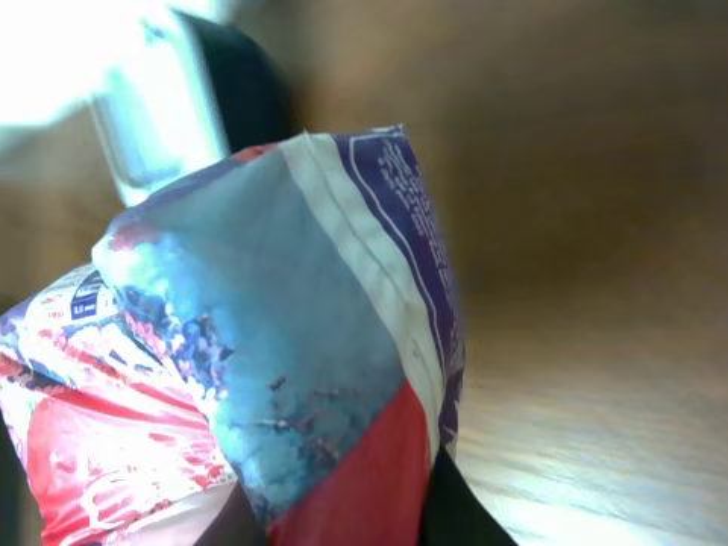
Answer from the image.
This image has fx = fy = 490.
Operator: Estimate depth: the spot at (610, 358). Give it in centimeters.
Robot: Maybe 18.9 cm.
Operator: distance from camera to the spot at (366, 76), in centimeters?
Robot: I'd say 26.1 cm.
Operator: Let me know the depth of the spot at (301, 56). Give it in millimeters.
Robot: I'd estimate 291 mm.
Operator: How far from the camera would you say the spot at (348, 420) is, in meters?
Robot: It's 0.062 m away.
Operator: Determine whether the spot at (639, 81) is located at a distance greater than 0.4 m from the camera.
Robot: No
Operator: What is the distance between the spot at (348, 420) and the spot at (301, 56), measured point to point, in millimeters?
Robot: Straight line: 275 mm.
